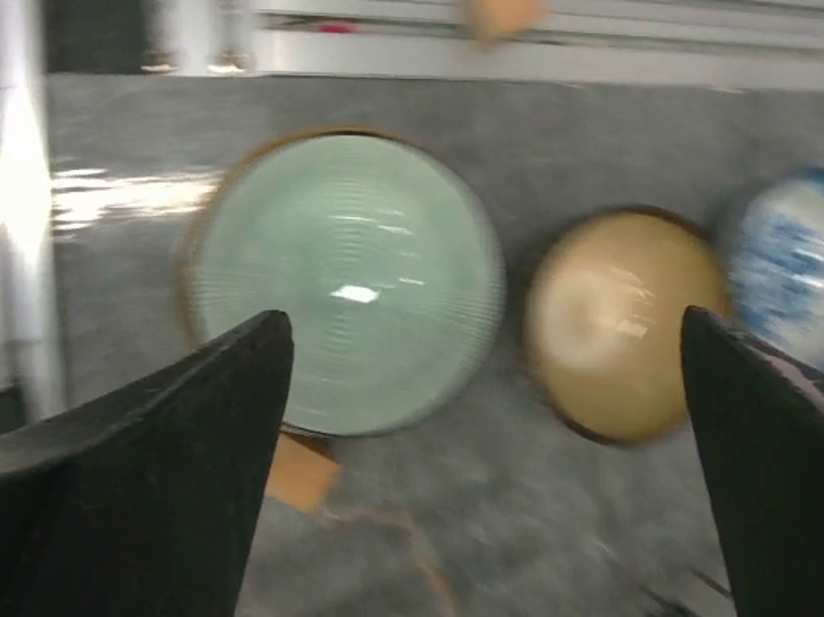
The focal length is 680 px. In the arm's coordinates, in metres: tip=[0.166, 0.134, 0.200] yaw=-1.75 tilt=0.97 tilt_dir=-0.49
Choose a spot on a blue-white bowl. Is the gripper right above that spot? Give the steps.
Blue-white bowl: pixel (813, 254)
Going straight down, the gripper lands at: (337, 290)
Gap right in the picture ≈ 0.282 m
Gap up in the picture ≈ 0.014 m
Picture right, in the arm's axes = (cos(yaw), sin(yaw)) = (cos(-1.75), sin(-1.75)) = (-0.178, -0.984)
Picture up, in the arm's axes = (-sin(yaw), cos(yaw)) = (0.984, -0.178)
Move = gap right × picture right + gap up × picture up = 0.282 × (-0.178, -0.984) + 0.014 × (0.984, -0.178) = (-0.036, -0.280) m
New position = tip + move = (0.166, 0.134) + (-0.036, -0.280) = (0.130, -0.146) m
Length of the move = √((-0.036)² + (-0.280)²) = 0.282 m
Lined up (within 0.02 m)? 0.282 ≥ 0.02, so no
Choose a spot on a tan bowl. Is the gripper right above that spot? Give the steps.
Tan bowl: pixel (627, 269)
Going straight down, the gripper lands at: (337, 290)
Gap right in the picture ≈ 0.150 m
Gap up in the picture ≈ 0.006 m
Picture right, in the arm's axes = (cos(yaw), sin(yaw)) = (cos(-1.75), sin(-1.75)) = (-0.178, -0.984)
Picture up, in the arm's axes = (-sin(yaw), cos(yaw)) = (0.984, -0.178)
Move = gap right × picture right + gap up × picture up = 0.150 × (-0.178, -0.984) + 0.006 × (0.984, -0.178) = (-0.021, -0.149) m
New position = tip + move = (0.166, 0.134) + (-0.021, -0.149) = (0.145, -0.015) m
Length of the move = √((-0.021)² + (-0.149)²) = 0.150 m
Lined up (within 0.02 m)? 0.150 ≥ 0.02, so no
